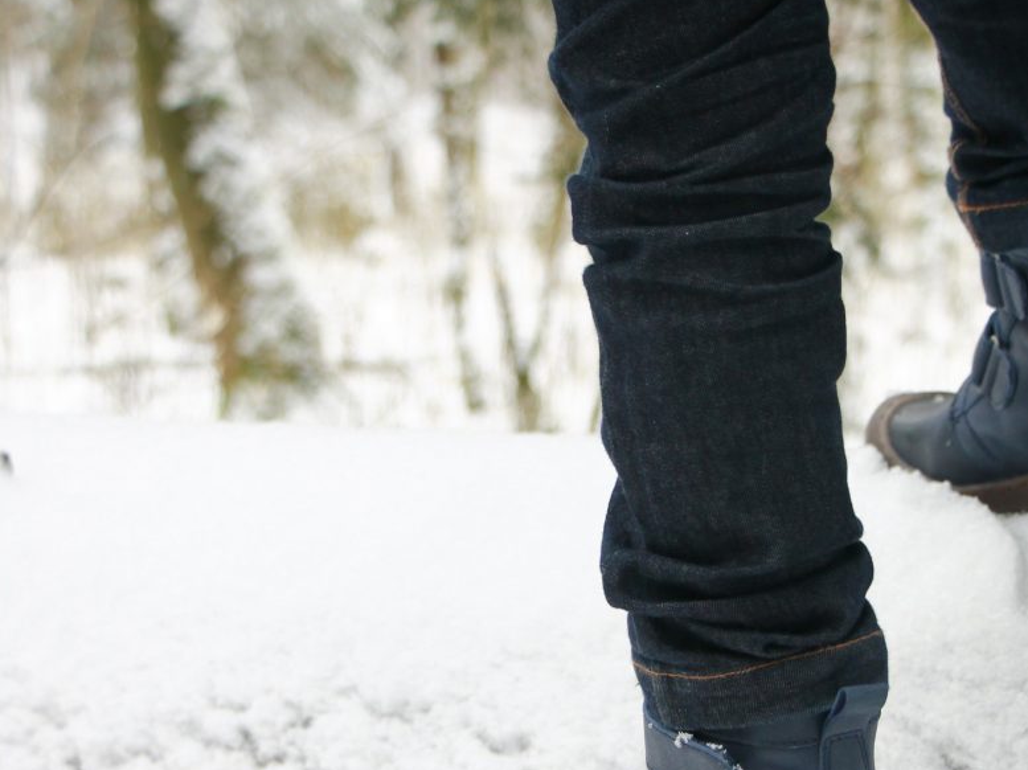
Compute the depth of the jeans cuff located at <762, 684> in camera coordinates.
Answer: ~75.6 cm
